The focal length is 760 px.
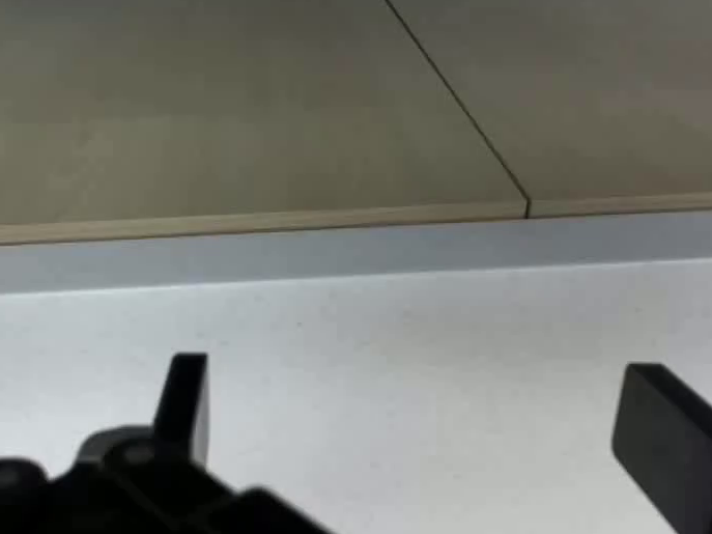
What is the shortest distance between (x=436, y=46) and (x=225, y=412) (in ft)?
1.520

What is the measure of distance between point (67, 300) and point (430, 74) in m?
0.407

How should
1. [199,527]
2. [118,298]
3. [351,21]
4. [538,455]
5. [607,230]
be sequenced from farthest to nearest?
[351,21] → [538,455] → [607,230] → [118,298] → [199,527]

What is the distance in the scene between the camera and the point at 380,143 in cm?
52.5

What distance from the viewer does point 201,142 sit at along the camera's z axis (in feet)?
1.742

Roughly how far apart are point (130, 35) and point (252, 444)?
21.11 inches

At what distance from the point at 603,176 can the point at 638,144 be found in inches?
2.48

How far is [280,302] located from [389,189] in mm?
133

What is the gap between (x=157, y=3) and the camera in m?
0.912

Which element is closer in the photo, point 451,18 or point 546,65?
point 546,65

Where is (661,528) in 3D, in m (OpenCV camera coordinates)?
(0.182, 0.157, 0.471)

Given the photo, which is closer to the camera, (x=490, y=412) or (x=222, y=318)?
(x=222, y=318)

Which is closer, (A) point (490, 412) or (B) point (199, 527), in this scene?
(B) point (199, 527)

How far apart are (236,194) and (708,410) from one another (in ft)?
1.150

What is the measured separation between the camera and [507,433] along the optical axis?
420 millimetres

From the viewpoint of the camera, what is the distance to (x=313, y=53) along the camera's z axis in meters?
0.717

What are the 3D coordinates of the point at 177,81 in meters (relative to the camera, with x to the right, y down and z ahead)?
(-0.154, -0.159, 0.649)

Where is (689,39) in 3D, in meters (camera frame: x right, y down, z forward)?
(0.301, -0.206, 0.742)

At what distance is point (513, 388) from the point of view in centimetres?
40.4

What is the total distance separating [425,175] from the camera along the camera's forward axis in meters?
0.481

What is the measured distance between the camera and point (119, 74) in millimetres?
668

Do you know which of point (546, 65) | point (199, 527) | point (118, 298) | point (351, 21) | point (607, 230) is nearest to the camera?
point (199, 527)

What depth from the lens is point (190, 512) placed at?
9.4 cm
